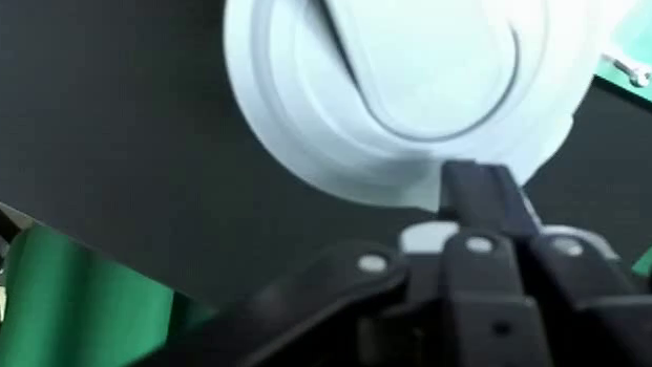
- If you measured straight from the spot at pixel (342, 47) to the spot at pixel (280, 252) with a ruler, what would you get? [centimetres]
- approximately 32 cm
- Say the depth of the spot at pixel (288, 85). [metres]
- approximately 0.16 m
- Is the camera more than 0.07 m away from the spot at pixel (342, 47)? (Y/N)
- Y
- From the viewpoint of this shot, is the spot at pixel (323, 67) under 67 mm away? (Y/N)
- N
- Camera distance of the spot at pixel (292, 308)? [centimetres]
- approximately 11 cm
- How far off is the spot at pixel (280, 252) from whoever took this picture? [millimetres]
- approximately 471 mm
